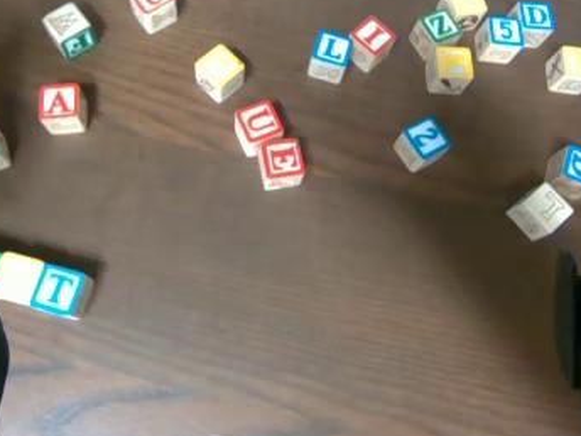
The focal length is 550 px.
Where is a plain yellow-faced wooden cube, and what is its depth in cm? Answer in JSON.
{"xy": [16, 277], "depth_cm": 37.3}
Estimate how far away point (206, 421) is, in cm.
37.6
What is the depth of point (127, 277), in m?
0.408
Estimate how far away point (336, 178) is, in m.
0.451
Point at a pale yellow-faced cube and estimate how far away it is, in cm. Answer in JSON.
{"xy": [571, 70], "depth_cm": 47.4}
